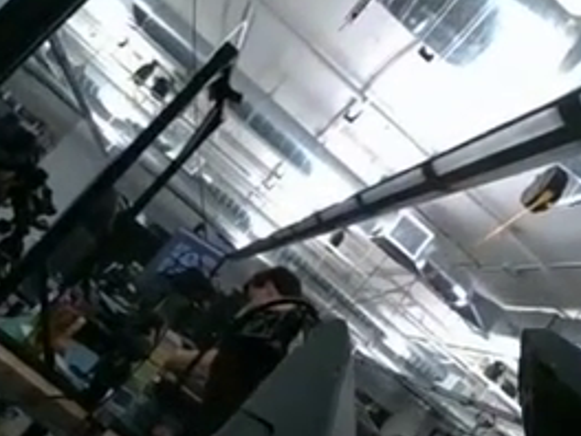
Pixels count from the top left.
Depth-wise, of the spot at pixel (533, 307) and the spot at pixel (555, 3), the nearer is the spot at pixel (555, 3).
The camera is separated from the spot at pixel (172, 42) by 551 cm.
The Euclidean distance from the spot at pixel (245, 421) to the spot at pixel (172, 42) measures 566 cm.
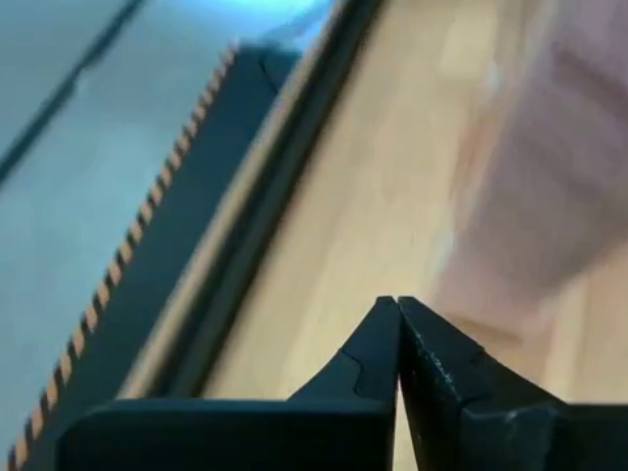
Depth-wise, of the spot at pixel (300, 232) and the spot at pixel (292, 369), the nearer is the spot at pixel (292, 369).
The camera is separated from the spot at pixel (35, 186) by 142 cm.
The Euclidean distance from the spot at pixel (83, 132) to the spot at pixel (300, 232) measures 151 cm.
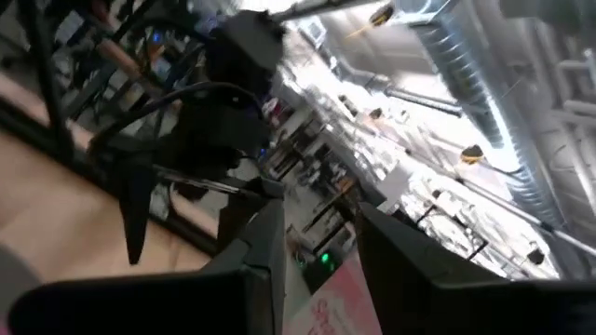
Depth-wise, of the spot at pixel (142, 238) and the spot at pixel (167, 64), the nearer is the spot at pixel (142, 238).
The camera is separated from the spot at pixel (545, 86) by 259 cm.
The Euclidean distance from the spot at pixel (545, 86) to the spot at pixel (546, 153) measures 103 cm.
